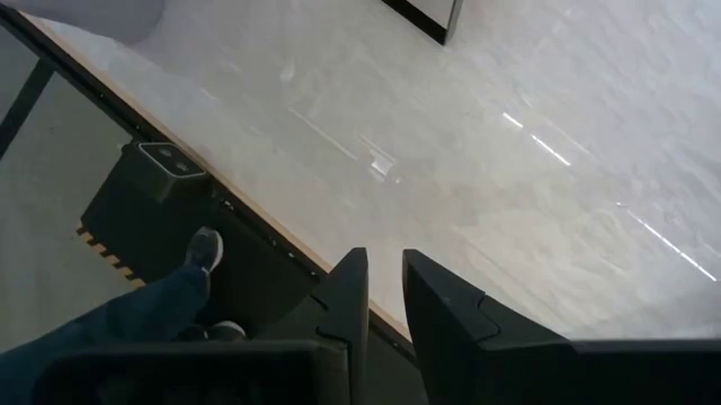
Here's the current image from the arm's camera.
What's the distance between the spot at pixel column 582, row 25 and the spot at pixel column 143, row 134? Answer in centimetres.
About 37.1 centimetres

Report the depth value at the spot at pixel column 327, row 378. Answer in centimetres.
About 3.6 centimetres

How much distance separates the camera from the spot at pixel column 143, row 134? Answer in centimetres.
About 32.6 centimetres

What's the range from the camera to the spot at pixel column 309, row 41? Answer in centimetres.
About 30.0 centimetres

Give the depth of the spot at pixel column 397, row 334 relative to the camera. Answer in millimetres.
About 309 millimetres

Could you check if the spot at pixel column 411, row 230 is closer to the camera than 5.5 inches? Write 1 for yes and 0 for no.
0

